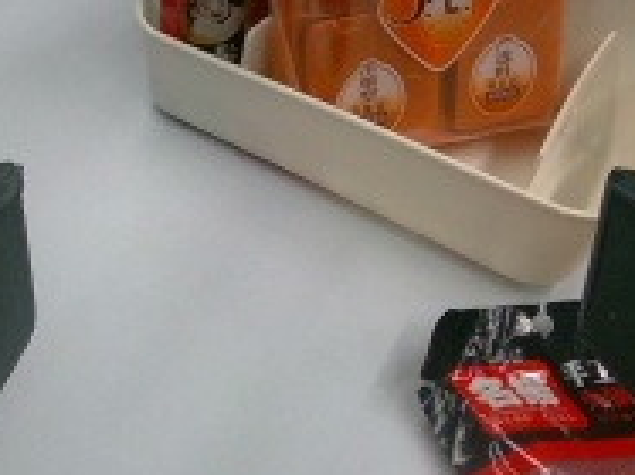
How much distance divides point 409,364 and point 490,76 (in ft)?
0.462

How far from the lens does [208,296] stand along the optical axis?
0.945 feet

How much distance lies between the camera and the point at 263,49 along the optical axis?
31.8cm

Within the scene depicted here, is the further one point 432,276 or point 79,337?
point 432,276

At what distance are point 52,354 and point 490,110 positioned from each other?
221 millimetres

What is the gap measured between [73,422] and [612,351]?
191mm

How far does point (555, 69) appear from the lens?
35.7 cm

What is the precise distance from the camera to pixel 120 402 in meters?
0.249

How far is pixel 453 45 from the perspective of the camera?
32.5 centimetres

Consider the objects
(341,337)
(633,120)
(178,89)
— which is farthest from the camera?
(633,120)

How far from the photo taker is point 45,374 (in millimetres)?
250

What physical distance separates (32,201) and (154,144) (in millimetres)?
66

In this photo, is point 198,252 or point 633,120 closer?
point 198,252

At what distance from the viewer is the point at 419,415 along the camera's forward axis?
0.873ft

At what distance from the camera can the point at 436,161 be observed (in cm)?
28.6

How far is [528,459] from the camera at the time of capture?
23.7 cm

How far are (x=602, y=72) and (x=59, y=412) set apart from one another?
0.936 ft

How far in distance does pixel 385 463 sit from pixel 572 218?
11.0 cm

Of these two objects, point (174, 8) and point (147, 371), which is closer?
point (147, 371)

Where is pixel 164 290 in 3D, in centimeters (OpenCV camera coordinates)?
(-6.0, 2.1, 28.6)

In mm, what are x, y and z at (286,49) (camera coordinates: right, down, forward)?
(-14, -79, 312)

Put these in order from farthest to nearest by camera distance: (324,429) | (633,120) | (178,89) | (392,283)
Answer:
(633,120) → (178,89) → (392,283) → (324,429)

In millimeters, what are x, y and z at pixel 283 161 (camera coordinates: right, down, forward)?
(-16, -34, 334)
